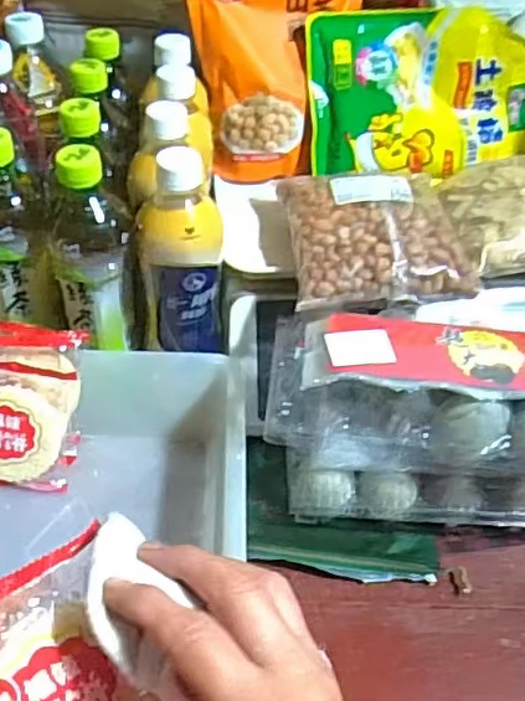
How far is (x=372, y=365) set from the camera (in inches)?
18.11

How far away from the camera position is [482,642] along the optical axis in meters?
0.466

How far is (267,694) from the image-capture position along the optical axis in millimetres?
219

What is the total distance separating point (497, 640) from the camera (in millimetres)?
468

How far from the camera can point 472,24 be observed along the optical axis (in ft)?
2.118

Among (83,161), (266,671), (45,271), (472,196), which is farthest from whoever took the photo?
(472,196)

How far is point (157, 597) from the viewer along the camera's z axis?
0.244m

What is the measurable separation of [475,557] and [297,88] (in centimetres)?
42.3

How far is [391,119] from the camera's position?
2.143ft

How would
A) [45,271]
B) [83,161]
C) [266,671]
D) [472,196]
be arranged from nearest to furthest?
[266,671] < [83,161] < [45,271] < [472,196]

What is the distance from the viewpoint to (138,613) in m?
0.239

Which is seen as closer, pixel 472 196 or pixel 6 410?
pixel 6 410

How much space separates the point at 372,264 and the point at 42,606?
352 millimetres

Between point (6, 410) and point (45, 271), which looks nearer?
point (6, 410)

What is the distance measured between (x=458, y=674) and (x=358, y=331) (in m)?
0.231

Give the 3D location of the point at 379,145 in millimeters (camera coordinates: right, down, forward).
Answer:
(102, -181, 659)

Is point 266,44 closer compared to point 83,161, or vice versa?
point 83,161

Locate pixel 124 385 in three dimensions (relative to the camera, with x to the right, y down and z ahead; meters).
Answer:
(-0.115, 0.029, 0.576)

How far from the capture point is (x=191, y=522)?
506mm

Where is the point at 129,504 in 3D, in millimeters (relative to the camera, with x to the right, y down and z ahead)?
(-101, 118, 520)

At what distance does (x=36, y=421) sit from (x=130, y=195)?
0.195 metres

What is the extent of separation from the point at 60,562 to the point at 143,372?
0.304 meters

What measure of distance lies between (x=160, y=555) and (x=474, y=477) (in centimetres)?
28.3
